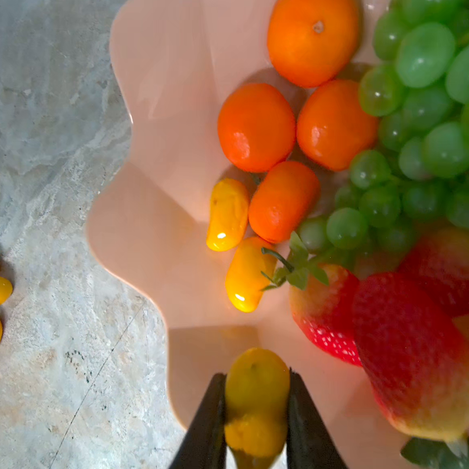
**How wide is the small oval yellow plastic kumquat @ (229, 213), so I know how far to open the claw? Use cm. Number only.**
2.1

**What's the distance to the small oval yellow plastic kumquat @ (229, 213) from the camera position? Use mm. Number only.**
149

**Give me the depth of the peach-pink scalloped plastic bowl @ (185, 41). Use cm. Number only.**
14.0

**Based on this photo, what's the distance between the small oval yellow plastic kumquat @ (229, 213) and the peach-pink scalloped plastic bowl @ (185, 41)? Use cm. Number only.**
8.5

